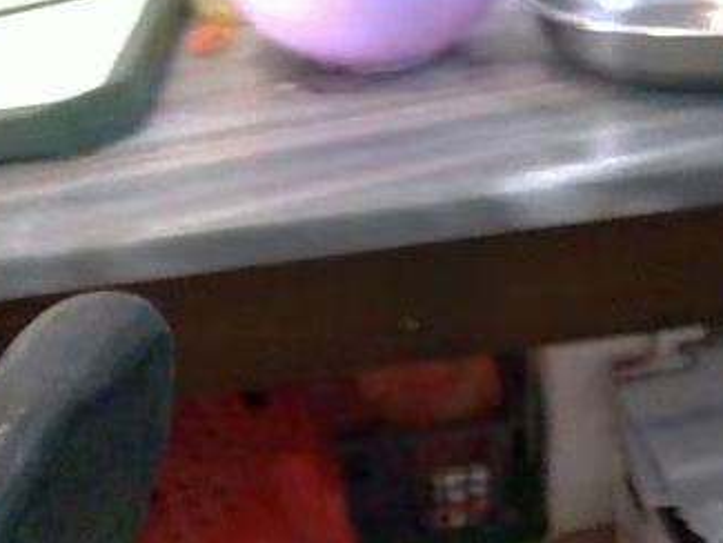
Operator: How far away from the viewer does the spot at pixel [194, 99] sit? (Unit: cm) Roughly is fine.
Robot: Maybe 39 cm.
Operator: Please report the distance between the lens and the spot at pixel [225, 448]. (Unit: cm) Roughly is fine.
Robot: Maybe 61 cm.
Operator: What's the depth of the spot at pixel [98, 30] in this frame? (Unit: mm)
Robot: About 428 mm from the camera.
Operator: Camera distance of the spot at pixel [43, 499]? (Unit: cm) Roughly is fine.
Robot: Close to 7 cm.
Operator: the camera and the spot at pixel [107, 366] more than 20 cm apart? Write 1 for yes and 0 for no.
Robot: 0
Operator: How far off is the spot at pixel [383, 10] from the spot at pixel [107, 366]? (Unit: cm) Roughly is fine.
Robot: ~30 cm
